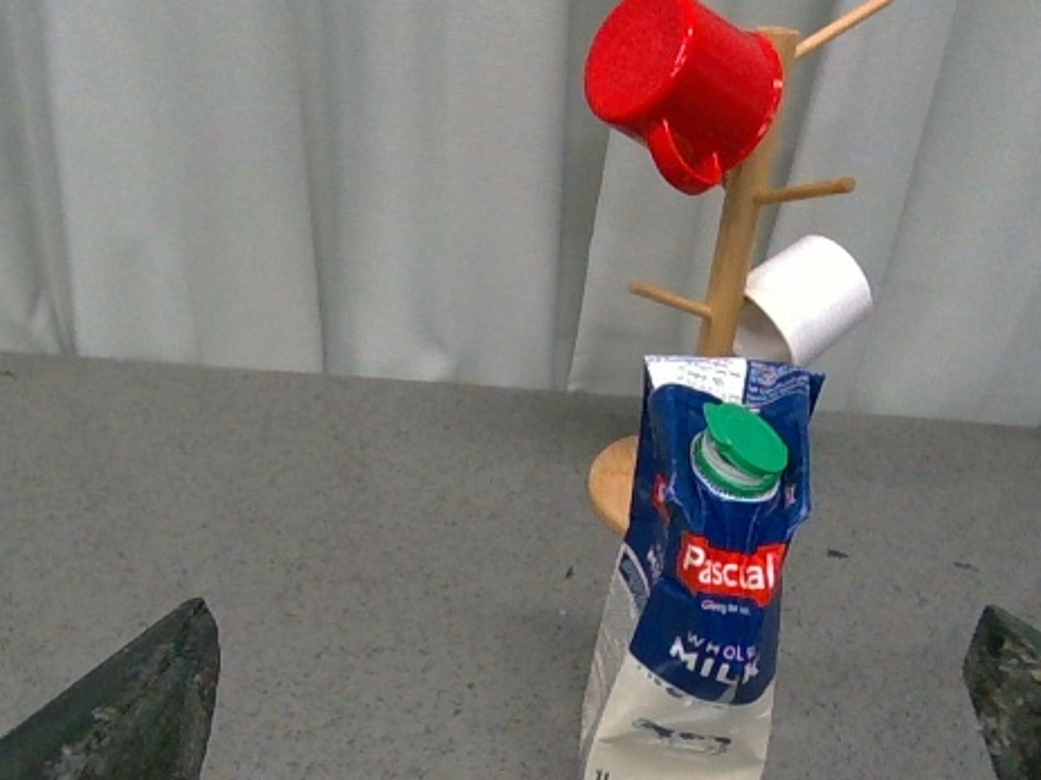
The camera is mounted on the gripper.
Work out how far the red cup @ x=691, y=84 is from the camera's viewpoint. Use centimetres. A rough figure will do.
Approx. 40 centimetres
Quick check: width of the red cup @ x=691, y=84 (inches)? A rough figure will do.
Approx. 4 inches
